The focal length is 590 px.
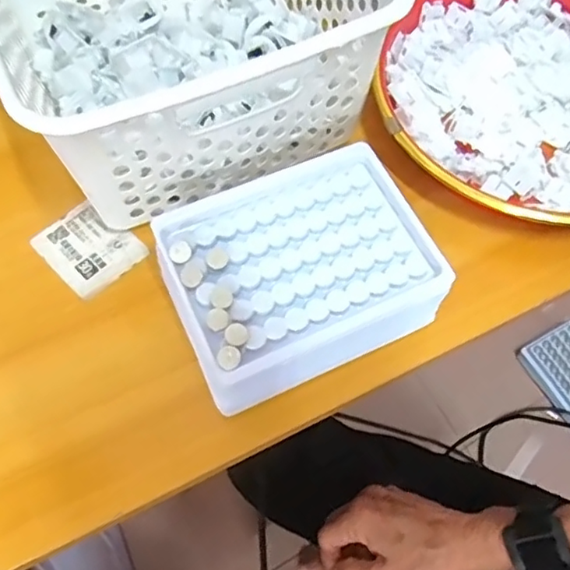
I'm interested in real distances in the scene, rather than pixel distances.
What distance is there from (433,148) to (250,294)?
0.17m

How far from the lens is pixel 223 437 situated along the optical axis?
312 mm

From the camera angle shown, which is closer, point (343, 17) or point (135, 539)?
point (343, 17)

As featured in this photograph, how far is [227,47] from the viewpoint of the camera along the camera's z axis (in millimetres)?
392

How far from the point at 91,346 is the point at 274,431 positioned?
113 mm

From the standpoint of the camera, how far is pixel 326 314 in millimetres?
294

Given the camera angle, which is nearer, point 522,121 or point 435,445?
point 522,121

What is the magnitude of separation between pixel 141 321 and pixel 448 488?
294 mm

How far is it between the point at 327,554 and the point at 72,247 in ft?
0.91

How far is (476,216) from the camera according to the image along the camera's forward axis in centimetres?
37.3

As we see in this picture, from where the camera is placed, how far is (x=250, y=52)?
1.327ft

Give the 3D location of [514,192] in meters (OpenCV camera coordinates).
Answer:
(0.144, -0.058, 0.370)

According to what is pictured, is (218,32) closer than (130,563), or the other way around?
(218,32)

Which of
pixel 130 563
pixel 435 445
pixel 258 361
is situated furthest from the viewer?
pixel 435 445

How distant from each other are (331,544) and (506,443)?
45.1 cm

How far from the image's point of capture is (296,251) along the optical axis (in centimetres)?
30.9

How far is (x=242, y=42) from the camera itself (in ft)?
1.34

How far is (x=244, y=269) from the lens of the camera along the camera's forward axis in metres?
0.30

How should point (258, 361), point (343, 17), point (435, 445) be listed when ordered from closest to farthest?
point (258, 361) → point (343, 17) → point (435, 445)

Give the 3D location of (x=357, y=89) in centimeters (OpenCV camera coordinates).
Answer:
(4.1, -11.3, 33.9)

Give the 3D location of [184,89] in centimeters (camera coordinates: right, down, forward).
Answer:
(-4.5, -8.7, 26.2)

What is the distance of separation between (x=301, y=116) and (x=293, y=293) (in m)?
0.11

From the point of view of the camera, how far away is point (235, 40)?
40.7cm
